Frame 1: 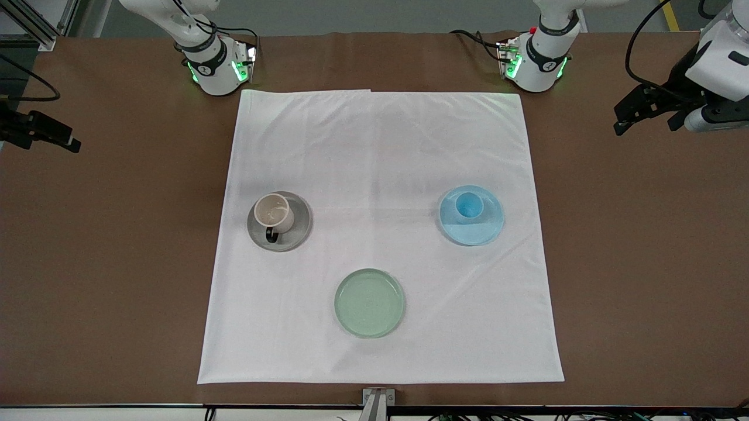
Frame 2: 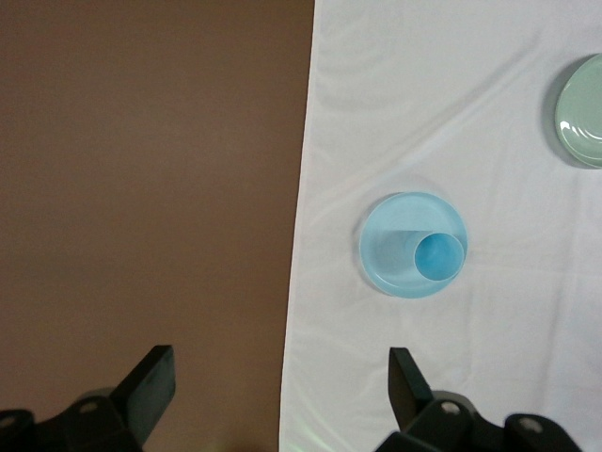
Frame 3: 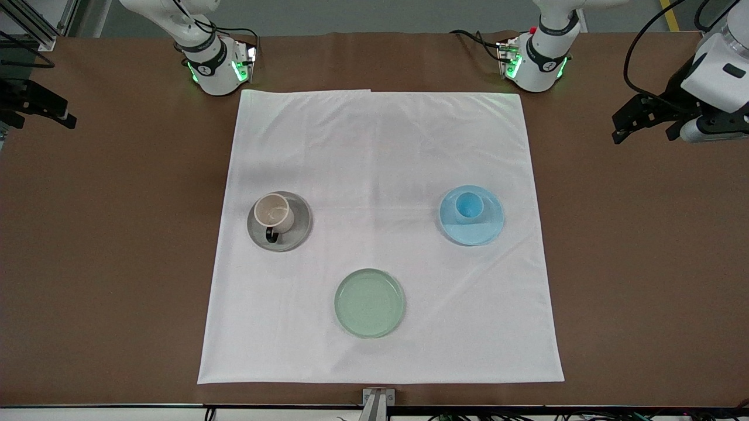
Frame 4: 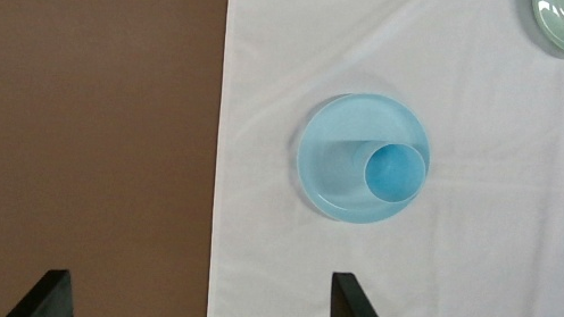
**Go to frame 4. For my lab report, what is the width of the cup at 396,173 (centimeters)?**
Something like 7.3 cm.

